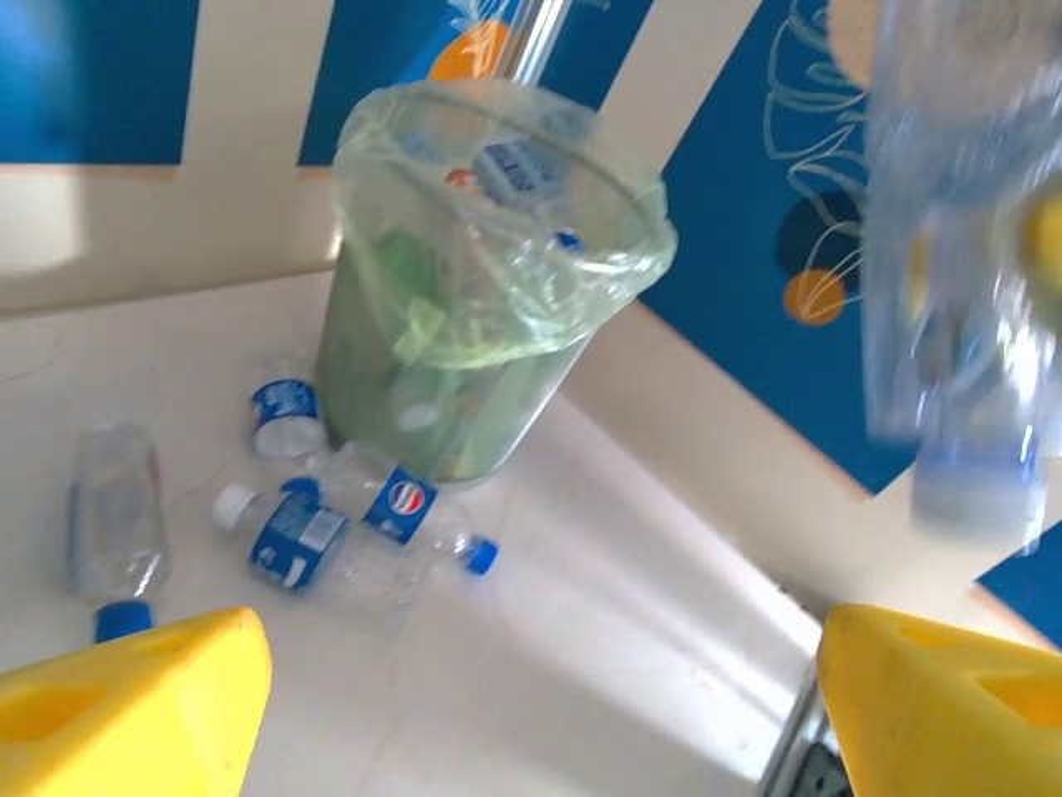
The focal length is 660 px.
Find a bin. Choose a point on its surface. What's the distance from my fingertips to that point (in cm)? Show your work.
Where the fingertips would meet: pixel (542, 640), depth: about 9.4 cm
Bin: pixel (467, 367), depth: about 50.0 cm
Ahead = object depth - fingertip depth = 50.0 - 9.4 = 40.6 cm
Right of the fingertips: about -5.1 cm
Down from the fingertips: about -5.7 cm
Straight-line distance = sqrt(ahead^2 + right^2 + down^2) = sqrt(40.6^2 + (-5.1)^2 + (-5.7)^2) = 41.3 cm
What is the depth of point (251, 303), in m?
0.705
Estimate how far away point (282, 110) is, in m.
0.644
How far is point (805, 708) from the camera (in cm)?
61.6
